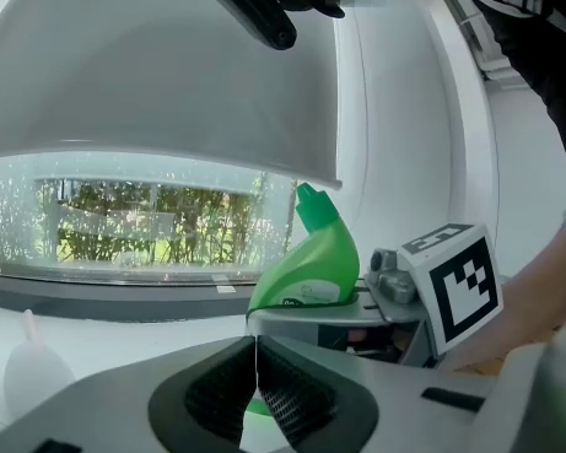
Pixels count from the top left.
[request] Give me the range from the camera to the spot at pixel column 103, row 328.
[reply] 21.2 cm
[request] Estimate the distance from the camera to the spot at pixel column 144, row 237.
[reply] 46.8 cm
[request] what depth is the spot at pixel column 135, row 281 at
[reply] 34.3 cm
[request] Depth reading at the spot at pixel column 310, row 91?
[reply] 32.1 cm
